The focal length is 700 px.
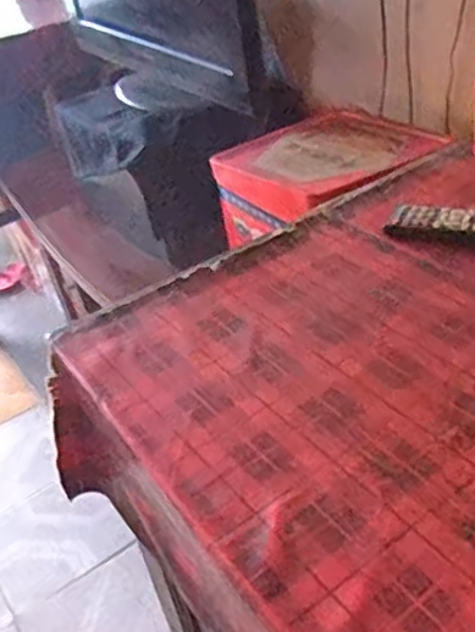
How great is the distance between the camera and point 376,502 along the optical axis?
466 millimetres

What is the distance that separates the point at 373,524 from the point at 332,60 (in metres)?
1.03

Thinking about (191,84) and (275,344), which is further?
(191,84)

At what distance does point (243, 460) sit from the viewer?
0.52m

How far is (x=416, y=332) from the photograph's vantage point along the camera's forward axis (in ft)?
1.98

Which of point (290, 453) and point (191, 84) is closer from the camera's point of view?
point (290, 453)

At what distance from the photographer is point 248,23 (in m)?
1.08

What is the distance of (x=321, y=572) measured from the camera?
430 mm

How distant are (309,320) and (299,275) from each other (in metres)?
0.07

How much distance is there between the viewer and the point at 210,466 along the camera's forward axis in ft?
1.69

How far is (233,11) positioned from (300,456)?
31.21 inches

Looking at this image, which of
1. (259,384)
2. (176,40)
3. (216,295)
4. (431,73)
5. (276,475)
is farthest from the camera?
(176,40)

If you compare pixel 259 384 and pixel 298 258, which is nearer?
pixel 259 384

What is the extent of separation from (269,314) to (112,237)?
88.7 cm

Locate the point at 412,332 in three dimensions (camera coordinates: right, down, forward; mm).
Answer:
(154, 15, 604)

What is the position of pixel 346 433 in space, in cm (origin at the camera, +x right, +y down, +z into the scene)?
(8.2, 8.9, 52.1)

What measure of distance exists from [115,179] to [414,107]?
0.67m

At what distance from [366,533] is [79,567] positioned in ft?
4.06

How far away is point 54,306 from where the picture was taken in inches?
90.27

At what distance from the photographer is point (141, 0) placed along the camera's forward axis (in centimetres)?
125.9

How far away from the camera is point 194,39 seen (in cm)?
116.5

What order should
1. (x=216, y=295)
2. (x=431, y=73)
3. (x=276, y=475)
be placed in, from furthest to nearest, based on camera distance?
1. (x=431, y=73)
2. (x=216, y=295)
3. (x=276, y=475)

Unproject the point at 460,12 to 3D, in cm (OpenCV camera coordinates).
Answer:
(31.3, -42.4, 95.5)
